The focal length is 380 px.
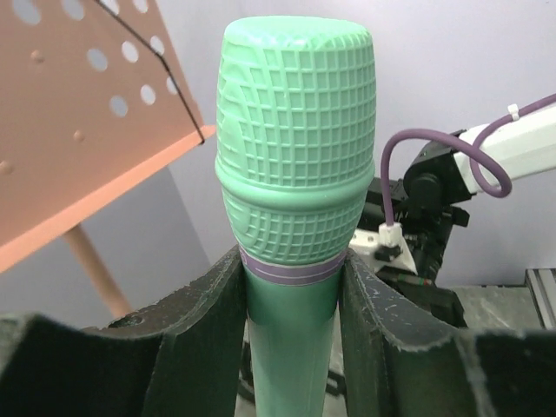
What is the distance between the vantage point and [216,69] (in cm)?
70.2

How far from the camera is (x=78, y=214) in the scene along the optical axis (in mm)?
315

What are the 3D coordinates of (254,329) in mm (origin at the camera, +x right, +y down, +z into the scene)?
(-8, 44, 137)

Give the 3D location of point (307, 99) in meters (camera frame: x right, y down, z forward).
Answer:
(0.006, -0.024, 0.082)

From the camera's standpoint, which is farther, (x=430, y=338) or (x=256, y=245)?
(x=256, y=245)

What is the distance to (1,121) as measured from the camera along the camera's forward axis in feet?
0.94

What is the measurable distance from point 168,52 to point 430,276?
1.274 ft

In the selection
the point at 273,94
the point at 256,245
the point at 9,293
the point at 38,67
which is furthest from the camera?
the point at 9,293

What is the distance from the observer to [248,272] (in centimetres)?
12.1

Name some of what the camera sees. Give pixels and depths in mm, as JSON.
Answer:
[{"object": "teal microphone", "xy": [294, 156], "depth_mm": 88}]

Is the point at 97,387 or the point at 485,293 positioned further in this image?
the point at 485,293

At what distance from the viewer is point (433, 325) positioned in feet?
0.24

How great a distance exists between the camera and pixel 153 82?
417mm

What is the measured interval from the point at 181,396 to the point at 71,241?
34.6cm

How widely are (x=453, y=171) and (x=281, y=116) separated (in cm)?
33.5

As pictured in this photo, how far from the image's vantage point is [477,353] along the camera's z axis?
0.109ft

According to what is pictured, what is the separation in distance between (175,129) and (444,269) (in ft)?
1.97

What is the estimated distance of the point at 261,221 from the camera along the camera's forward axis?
0.10 meters
